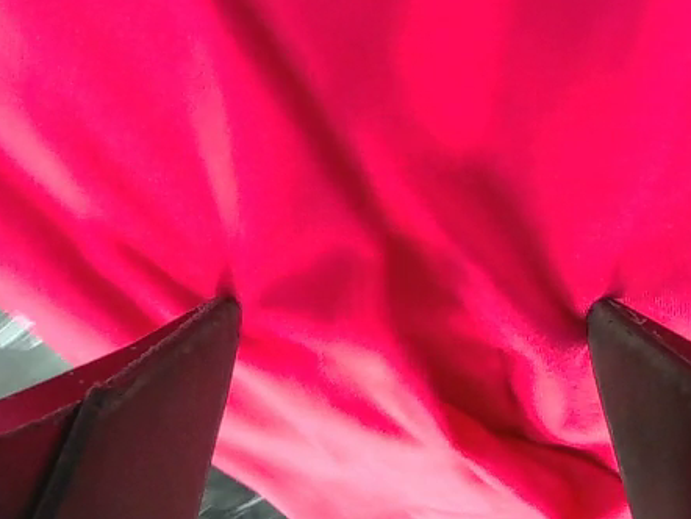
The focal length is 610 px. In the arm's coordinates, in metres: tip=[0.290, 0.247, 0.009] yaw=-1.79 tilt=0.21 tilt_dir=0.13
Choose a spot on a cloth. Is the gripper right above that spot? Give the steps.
Cloth: pixel (422, 103)
Where the gripper would land: (410, 314)
Error right in the picture ≈ 0.004 m
Error up in the picture ≈ 0.055 m
Picture right, in the arm's axes = (cos(yaw), sin(yaw)) = (cos(-1.79), sin(-1.79)) = (-0.217, -0.976)
Picture up, in the arm's axes = (-sin(yaw), cos(yaw)) = (0.976, -0.217)
Move = error right * picture right + error up * picture up = 0.004 * (-0.217, -0.976) + 0.055 * (0.976, -0.217) = (0.053, -0.016) m
New position = tip + move = (0.290, 0.247) + (0.053, -0.016) = (0.343, 0.231) m
Length of the move = sqrt(0.053^2 + (-0.016)^2) = 0.055 m
Lined up (within 0.02 m)? 0.055 >= 0.02, so no
